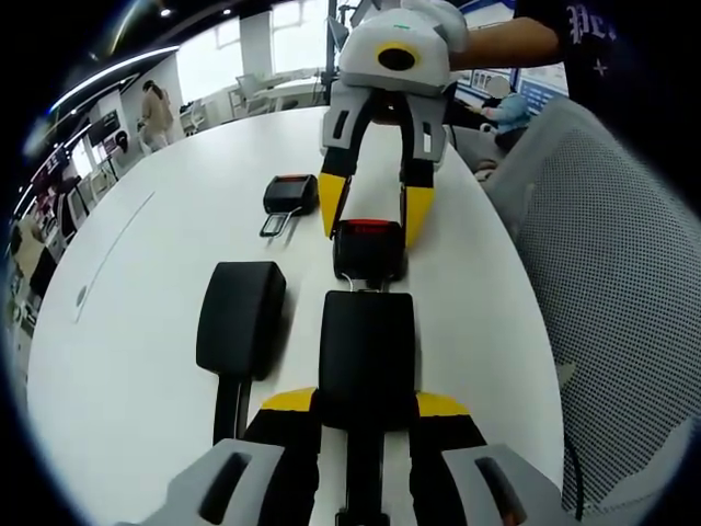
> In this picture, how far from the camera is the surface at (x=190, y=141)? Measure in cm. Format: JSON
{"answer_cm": 48.2}
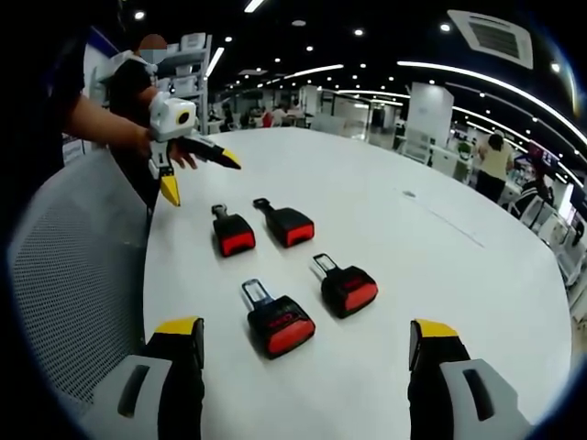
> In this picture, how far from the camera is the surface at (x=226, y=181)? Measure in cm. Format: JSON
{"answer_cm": 47.6}
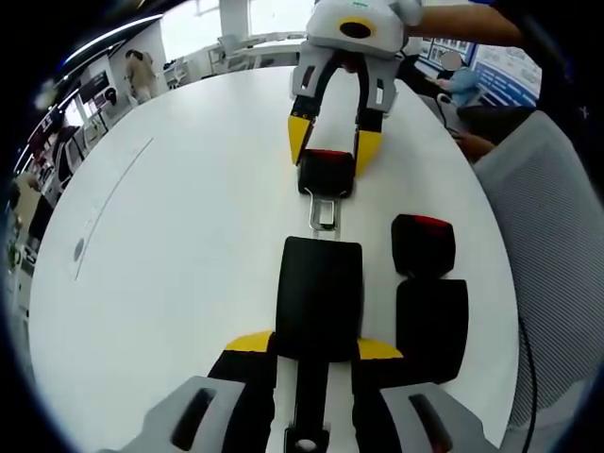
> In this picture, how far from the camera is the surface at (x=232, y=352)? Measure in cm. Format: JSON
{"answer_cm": 7.9}
